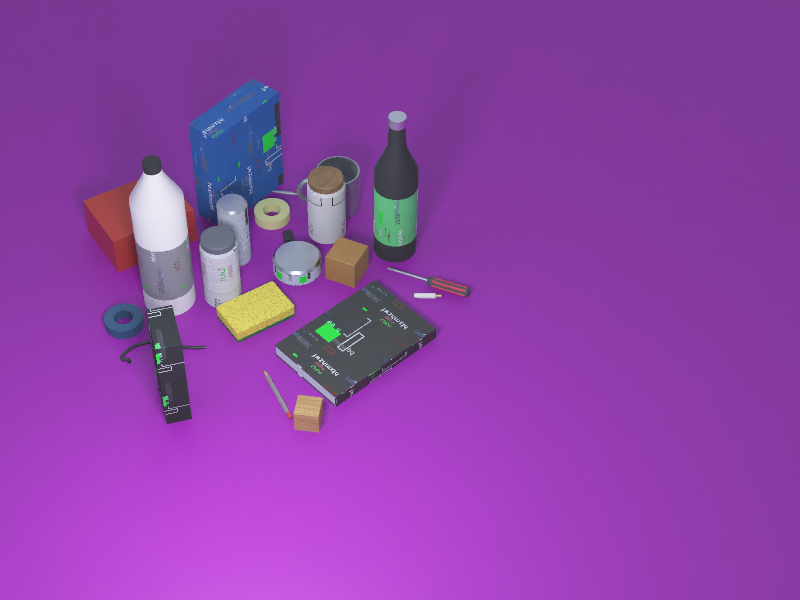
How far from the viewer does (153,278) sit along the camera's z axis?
2456mm

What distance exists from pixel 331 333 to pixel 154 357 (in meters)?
0.313

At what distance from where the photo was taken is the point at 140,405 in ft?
7.819

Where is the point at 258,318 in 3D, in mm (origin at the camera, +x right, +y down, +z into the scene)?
(-238, 31, 2484)

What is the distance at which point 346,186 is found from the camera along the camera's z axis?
2639 mm

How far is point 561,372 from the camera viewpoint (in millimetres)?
2447

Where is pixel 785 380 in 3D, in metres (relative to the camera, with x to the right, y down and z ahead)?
(0.638, 0.133, 2.444)

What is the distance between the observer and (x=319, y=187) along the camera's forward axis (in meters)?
2.550

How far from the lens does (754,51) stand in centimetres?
306.7

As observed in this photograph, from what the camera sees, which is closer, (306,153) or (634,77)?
(306,153)

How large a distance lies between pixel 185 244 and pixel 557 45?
1.030 m

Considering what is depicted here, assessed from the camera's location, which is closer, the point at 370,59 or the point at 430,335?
the point at 430,335

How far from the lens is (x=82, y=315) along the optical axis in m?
2.518

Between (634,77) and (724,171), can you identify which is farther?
(634,77)

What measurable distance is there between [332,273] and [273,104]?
0.320 metres

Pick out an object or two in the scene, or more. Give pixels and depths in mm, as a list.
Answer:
- box (169, 364): 2259 mm

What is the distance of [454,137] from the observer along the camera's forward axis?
112.58 inches

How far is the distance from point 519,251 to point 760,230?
448 millimetres
